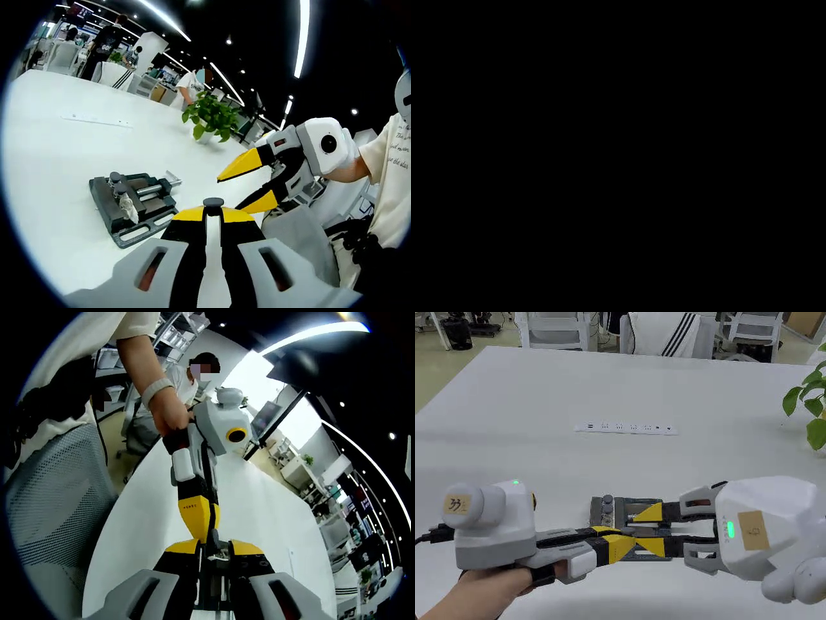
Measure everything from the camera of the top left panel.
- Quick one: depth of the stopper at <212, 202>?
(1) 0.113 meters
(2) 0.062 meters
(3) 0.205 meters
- (1)
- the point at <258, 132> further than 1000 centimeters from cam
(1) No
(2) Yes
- (1)
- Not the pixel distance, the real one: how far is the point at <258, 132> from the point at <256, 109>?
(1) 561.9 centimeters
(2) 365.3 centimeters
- (2)
